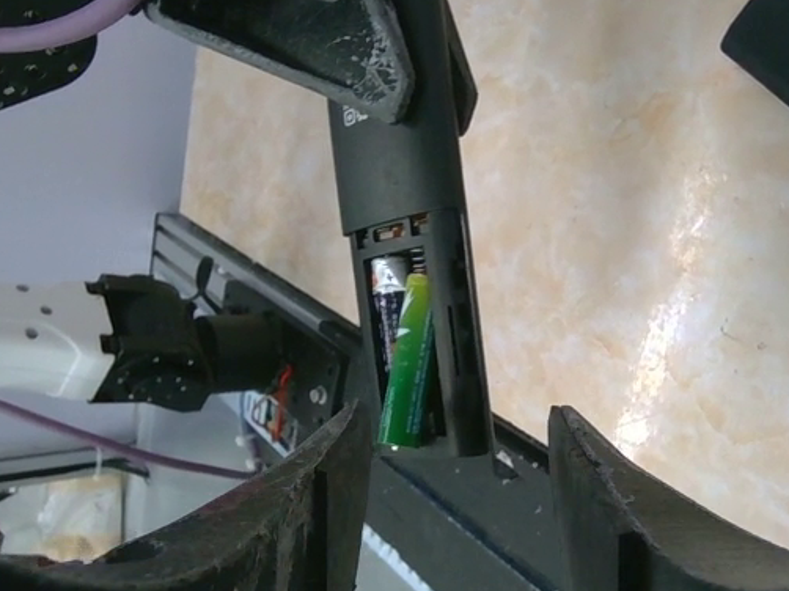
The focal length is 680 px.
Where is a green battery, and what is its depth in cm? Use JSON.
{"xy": [404, 398], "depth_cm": 16.2}
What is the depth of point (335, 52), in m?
0.164
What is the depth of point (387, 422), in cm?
16.3
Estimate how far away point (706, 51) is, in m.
0.296
